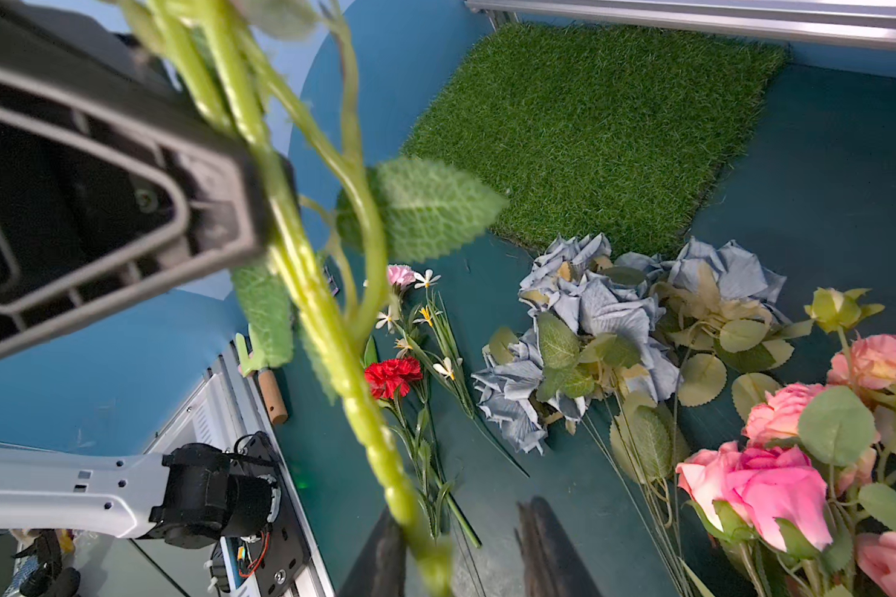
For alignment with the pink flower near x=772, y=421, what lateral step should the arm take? right 0.211 m
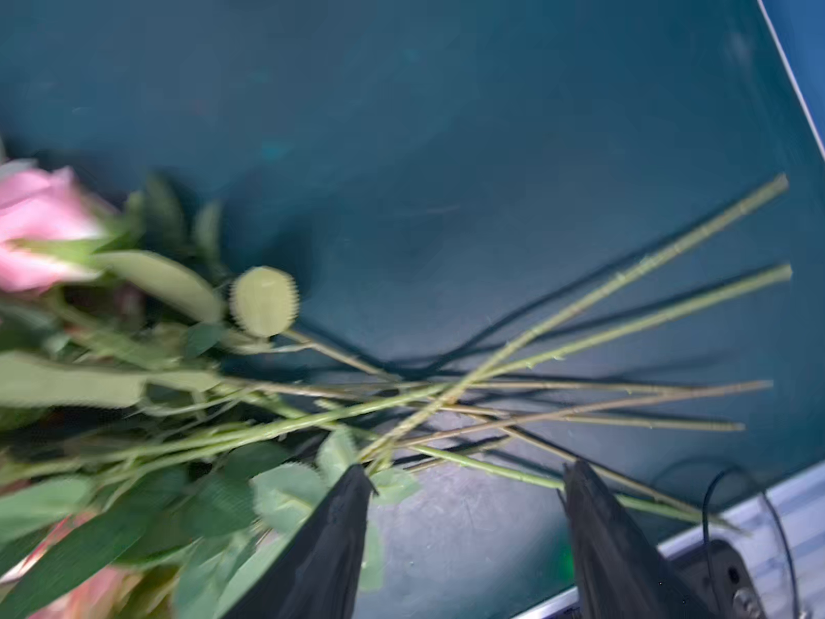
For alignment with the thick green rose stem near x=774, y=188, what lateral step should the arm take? right 0.209 m
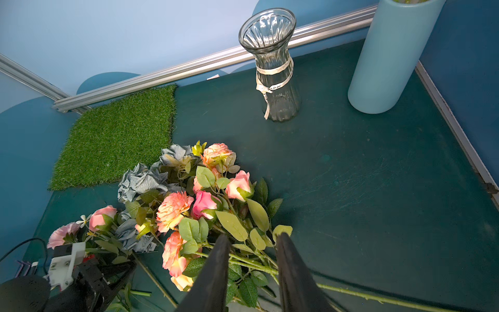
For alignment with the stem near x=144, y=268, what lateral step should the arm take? left 0.248 m
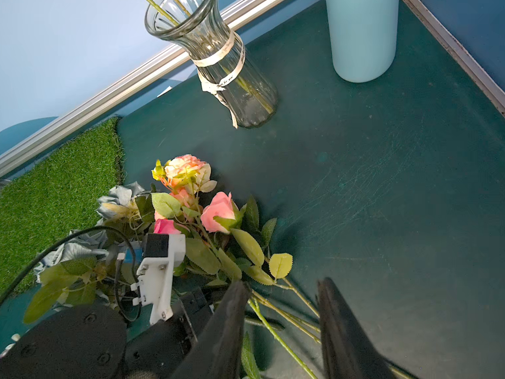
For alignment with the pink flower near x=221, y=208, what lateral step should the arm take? left 0.095 m
